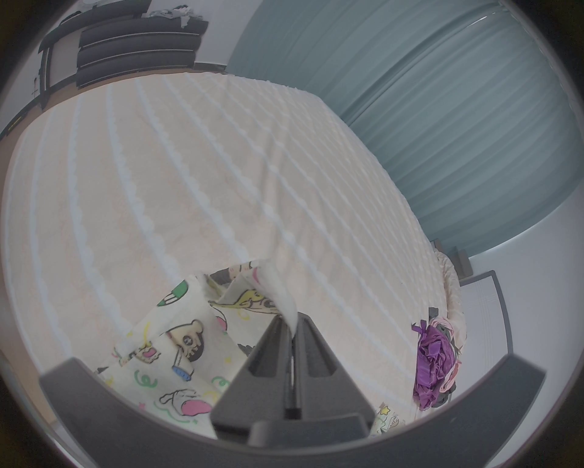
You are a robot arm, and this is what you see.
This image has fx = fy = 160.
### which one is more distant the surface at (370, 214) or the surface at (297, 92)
the surface at (297, 92)

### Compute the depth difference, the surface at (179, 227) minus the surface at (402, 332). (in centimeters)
around -15.7 centimeters

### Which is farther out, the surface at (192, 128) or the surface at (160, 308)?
the surface at (192, 128)

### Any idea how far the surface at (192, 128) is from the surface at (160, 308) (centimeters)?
around 28.4 centimeters

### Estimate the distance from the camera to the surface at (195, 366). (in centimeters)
around 11.0 centimeters

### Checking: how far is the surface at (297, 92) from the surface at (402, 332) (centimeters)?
around 113.5 centimeters

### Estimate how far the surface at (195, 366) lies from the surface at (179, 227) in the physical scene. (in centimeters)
around 14.9 centimeters

